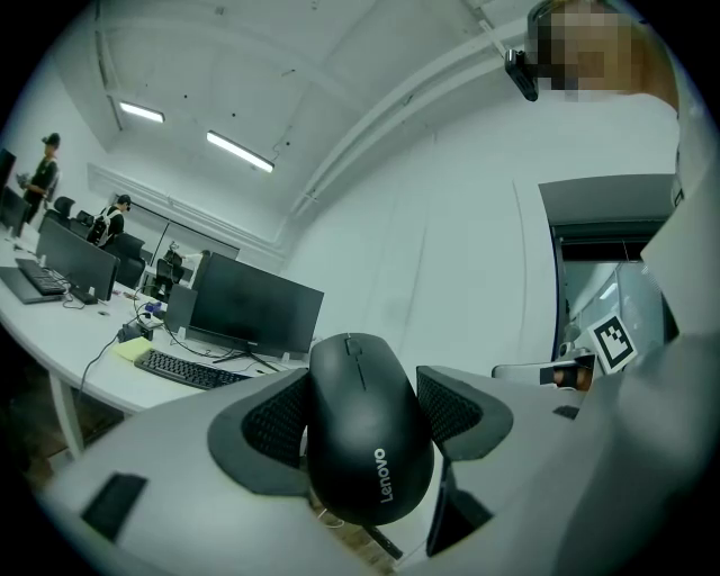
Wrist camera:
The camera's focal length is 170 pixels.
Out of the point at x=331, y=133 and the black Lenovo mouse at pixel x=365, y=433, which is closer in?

the black Lenovo mouse at pixel x=365, y=433

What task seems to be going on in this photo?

A computer accessory seems to be being picked up or moved with the gripper in an office.

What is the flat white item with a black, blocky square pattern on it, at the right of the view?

It is a fiducial marker, a printed tag that cameras can detect.

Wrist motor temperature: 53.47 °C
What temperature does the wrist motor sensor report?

The wrist motor sensor reports 53.47 °C.

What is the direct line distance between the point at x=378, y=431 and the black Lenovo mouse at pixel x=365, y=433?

0.6cm

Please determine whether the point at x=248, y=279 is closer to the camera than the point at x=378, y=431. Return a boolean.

false

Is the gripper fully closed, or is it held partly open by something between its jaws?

It is held partly open, with its jaws on either side of an object.

